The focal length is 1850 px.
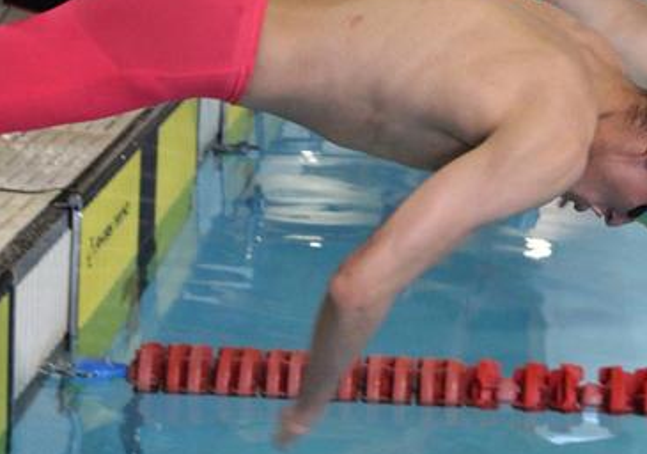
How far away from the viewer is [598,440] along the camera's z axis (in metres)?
4.35

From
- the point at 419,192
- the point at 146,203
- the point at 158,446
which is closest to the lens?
the point at 419,192

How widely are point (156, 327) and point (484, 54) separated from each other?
248 centimetres

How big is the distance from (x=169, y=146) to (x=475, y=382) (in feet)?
5.93

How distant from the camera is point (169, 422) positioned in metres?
4.33

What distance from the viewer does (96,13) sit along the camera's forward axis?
2902mm

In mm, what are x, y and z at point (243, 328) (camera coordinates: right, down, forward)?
(-215, 275, 5019)

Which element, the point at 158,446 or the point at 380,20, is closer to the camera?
the point at 380,20

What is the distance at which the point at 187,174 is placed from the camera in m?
6.37

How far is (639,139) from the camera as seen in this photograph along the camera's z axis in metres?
2.70

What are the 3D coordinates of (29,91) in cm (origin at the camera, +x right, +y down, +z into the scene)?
(-45, -21, 286)

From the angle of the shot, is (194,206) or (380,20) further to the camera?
(194,206)

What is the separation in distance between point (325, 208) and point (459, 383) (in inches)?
72.8

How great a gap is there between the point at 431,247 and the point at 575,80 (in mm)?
356

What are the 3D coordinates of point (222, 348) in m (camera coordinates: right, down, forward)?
(-0.25, 0.30, 4.66)

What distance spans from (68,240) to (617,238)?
7.27 feet

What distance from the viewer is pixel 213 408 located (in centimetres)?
441

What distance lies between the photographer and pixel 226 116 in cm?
712

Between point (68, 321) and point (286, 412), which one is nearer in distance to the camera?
point (286, 412)

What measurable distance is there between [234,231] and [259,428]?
173 centimetres

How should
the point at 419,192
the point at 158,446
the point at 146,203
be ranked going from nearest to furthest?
1. the point at 419,192
2. the point at 158,446
3. the point at 146,203

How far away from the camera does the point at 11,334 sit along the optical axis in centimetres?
401

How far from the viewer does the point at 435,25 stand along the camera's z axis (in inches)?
108
